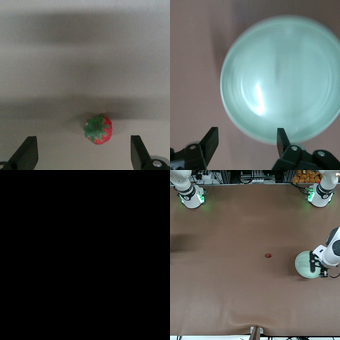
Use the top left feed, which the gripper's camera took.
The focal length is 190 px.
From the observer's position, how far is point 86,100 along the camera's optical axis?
8.55 inches

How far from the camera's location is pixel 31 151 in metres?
0.144

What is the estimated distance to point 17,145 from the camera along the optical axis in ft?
0.847

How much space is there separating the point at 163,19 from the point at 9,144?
24.1 cm

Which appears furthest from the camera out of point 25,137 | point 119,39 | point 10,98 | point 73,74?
point 25,137

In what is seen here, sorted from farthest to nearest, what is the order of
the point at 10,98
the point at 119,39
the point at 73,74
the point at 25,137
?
1. the point at 25,137
2. the point at 10,98
3. the point at 73,74
4. the point at 119,39

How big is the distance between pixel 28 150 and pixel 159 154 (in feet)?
0.570

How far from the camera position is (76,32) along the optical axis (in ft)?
0.606

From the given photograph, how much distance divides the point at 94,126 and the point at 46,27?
0.379 ft

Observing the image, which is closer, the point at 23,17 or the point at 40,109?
the point at 23,17

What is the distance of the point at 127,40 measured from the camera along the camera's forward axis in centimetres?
18.2

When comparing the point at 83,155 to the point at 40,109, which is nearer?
the point at 40,109

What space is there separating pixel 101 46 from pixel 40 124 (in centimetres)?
12.5

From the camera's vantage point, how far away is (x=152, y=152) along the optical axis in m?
0.239

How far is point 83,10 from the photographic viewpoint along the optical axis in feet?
0.574

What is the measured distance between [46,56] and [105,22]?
7.1 cm

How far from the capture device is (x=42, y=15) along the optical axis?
0.596ft

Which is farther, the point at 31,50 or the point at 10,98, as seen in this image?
the point at 10,98

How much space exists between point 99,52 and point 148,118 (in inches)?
3.83

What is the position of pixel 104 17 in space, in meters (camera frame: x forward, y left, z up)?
(0.175, -0.019, 0.065)

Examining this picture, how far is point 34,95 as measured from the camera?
0.221 metres

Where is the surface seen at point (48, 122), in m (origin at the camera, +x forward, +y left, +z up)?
(0.236, 0.045, -0.046)

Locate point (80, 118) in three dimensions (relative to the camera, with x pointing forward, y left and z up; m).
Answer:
(0.229, 0.005, -0.040)
